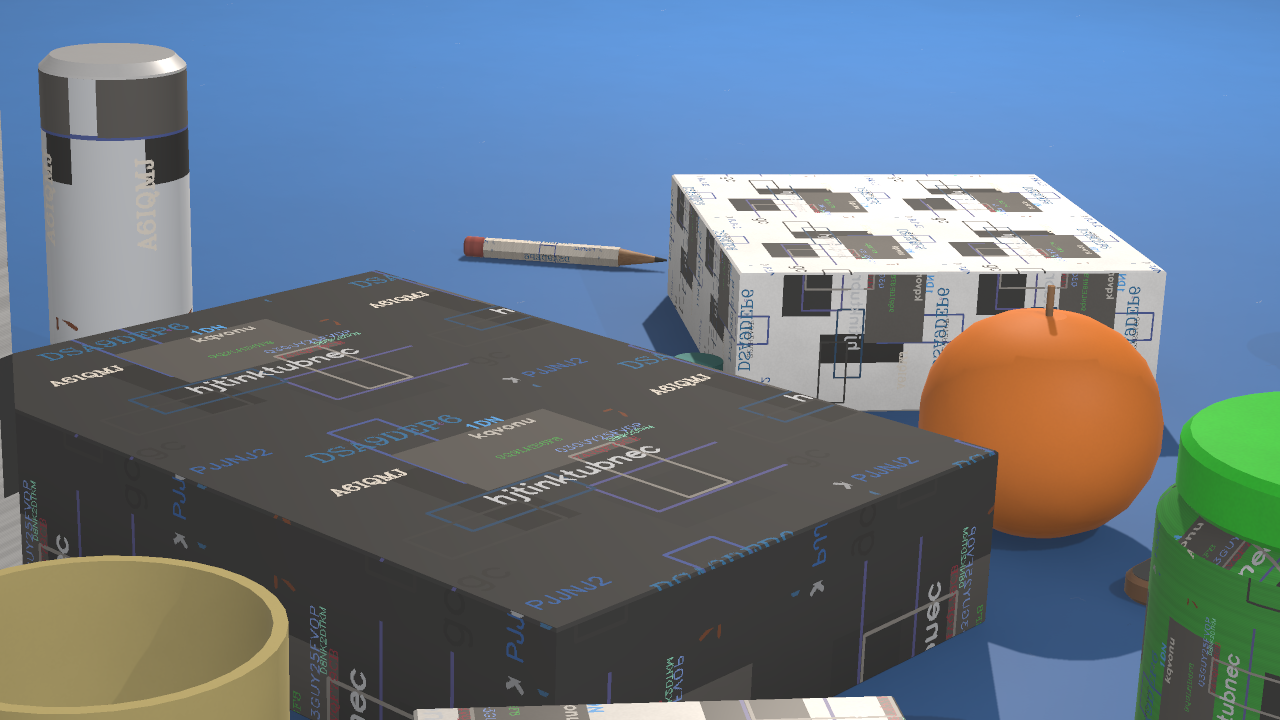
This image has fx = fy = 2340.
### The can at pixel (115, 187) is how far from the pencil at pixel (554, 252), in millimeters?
303

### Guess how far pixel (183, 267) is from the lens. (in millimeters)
872

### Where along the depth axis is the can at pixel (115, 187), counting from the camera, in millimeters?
845

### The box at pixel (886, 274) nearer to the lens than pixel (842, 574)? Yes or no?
No.

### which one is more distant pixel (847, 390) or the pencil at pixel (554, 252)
pencil at pixel (554, 252)

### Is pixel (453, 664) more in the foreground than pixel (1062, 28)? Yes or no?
Yes.

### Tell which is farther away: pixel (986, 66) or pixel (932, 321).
pixel (986, 66)

